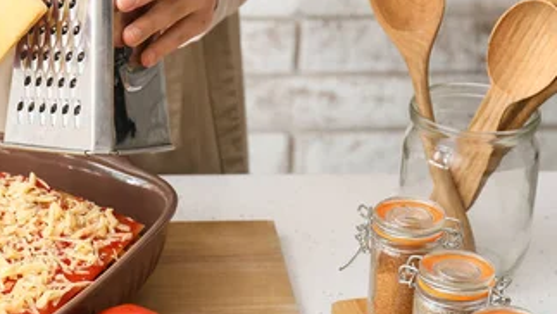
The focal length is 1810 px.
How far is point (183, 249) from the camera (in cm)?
132.9
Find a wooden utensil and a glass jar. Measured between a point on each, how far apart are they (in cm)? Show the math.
Wooden utensil: at (414, 33), depth ~ 123.9 cm
Glass jar: at (497, 190), depth ~ 123.5 cm
Gap across the image ~ 12.1 cm
Depth gap = 123.9 - 123.5 = 0.4 cm
Total distance = sqrt(gap across the image**2 + depth gap**2) = sqrt(12.1**2 + 0.4**2) = 12.1 cm
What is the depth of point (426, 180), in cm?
124.6
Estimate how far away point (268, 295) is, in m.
1.26
